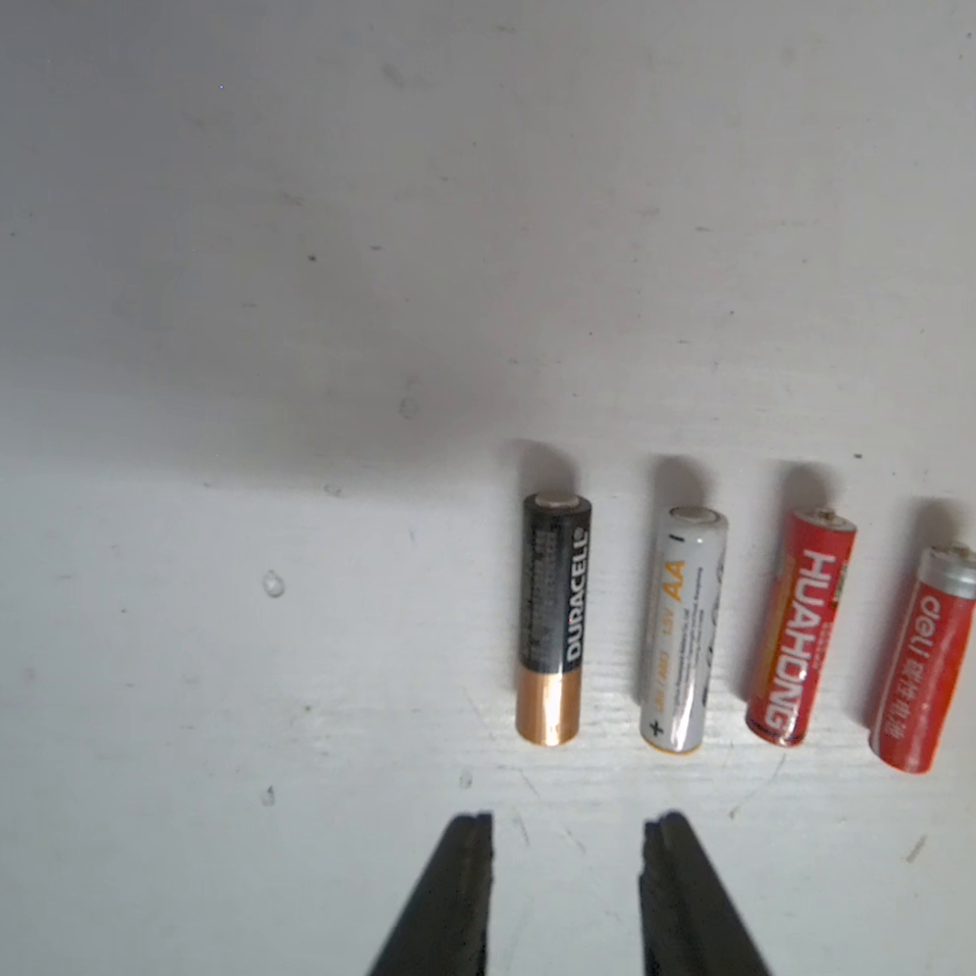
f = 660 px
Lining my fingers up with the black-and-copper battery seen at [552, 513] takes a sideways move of 0.4cm left.
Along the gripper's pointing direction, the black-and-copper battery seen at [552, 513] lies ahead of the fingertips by 4.6cm.
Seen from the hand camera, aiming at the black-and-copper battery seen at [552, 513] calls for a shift up.
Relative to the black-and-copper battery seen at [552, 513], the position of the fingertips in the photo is lower.
